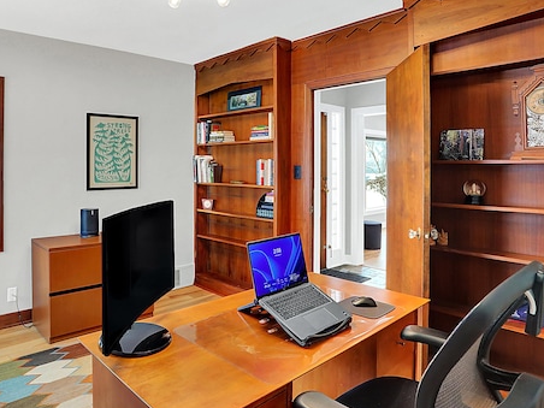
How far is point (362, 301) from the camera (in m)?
1.75
